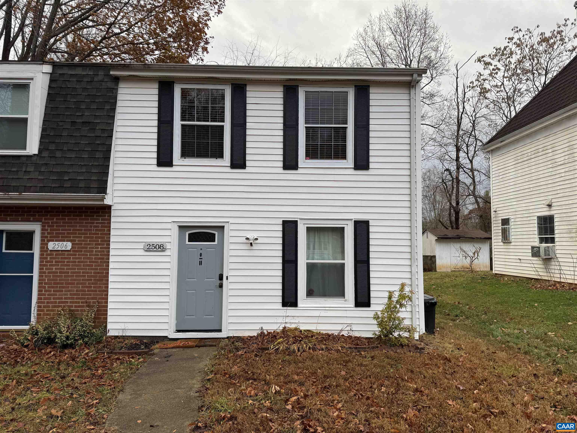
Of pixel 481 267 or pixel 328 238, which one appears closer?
pixel 328 238

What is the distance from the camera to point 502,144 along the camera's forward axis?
51.2ft

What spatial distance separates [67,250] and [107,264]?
0.81 meters

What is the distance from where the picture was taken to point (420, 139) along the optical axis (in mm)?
8016

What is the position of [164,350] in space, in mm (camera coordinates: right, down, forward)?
(-2306, 2480, 6527)

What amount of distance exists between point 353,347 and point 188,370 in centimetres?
294

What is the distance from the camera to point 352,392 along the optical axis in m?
4.69

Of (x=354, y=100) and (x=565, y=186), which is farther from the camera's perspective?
(x=565, y=186)

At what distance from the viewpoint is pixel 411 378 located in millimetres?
5168

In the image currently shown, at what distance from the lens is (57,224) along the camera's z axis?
276 inches

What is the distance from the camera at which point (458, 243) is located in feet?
72.4

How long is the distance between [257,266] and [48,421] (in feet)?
13.2

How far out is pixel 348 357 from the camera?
5.98 m

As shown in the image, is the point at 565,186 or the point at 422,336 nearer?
the point at 422,336

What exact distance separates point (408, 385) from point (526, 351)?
312 cm

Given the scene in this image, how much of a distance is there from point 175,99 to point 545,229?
1358 cm

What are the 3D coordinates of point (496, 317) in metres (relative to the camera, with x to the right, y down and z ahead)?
(5.40, 2.61, 9.15)

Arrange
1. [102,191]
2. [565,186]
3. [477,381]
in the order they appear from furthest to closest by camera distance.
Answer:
[565,186]
[102,191]
[477,381]

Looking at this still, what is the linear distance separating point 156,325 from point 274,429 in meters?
4.00

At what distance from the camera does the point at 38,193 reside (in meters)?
6.50

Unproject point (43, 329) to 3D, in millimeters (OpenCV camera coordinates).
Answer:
(-4491, 2072, 6461)

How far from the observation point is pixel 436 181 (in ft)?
111

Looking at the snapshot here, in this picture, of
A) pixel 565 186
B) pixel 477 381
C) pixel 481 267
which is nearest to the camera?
pixel 477 381
